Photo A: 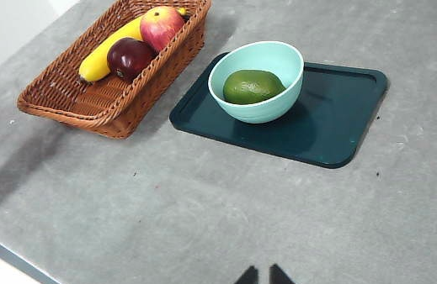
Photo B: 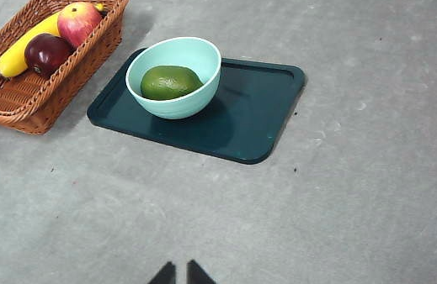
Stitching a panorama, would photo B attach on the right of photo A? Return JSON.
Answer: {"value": "yes"}
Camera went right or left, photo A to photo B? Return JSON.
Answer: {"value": "right"}
